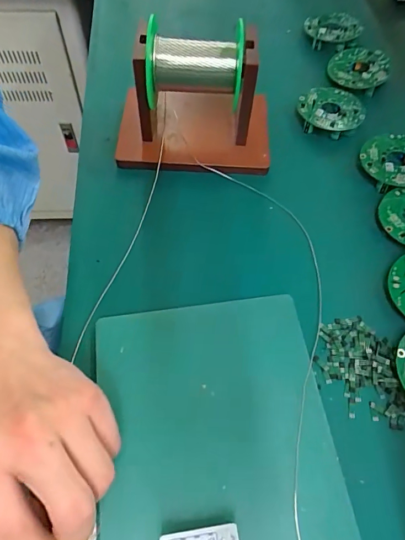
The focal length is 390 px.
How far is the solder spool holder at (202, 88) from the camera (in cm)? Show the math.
Edge pixels: (116, 144), (268, 144)
Actual size ~ 13.5 cm
Apparent size = 268 - 116 = 152 px
Depth = focal length * actual size / apparent size = 390 * 13.5 / 152 = 34.6 cm
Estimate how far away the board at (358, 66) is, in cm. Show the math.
Edge pixels: (326, 68), (389, 68)
Actual size ~ 6.7 cm
Apparent size = 389 - 326 = 63 px
Depth = focal length * actual size / apparent size = 390 * 6.7 / 63 = 41.5 cm
